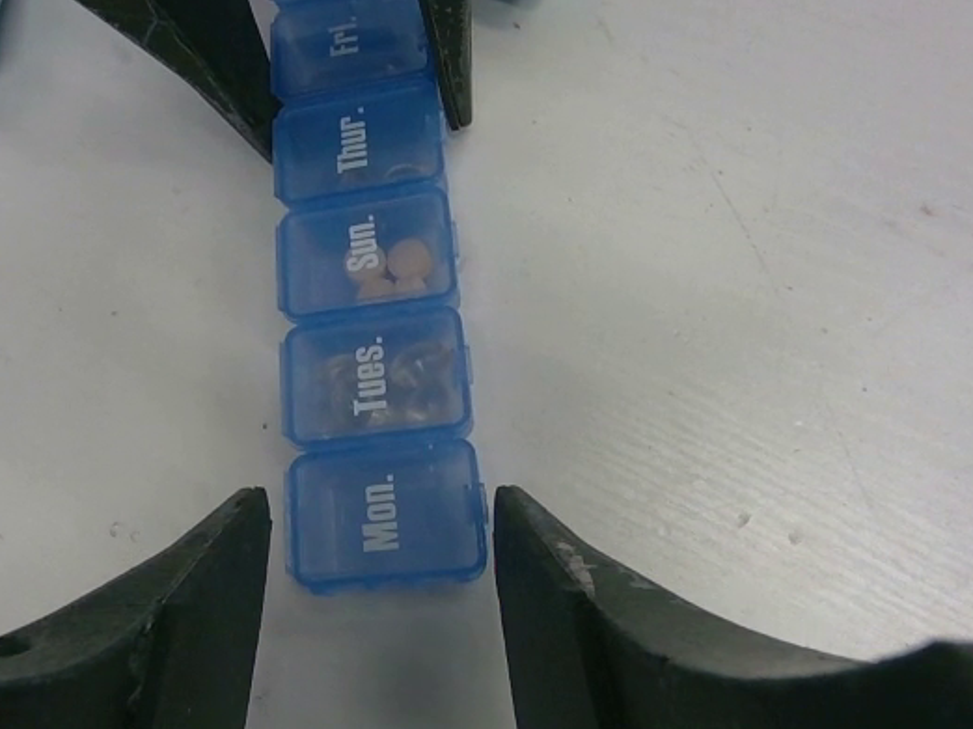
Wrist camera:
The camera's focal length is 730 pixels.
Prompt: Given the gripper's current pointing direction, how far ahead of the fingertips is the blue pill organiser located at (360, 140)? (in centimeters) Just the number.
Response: 7.4

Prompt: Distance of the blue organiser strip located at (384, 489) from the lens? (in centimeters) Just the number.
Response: 14.8

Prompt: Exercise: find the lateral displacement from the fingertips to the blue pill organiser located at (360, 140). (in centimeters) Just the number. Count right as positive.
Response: -0.4

